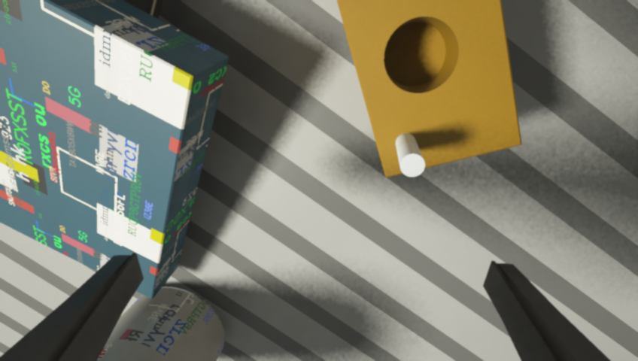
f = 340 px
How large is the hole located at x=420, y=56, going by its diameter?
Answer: 1.8 cm
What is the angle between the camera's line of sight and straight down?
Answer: 23°
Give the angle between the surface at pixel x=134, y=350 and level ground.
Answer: 90°
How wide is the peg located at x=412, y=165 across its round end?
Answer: 0.5 cm
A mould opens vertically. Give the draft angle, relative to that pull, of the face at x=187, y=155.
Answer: 0°
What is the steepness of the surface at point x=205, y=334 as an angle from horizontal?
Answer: 90°
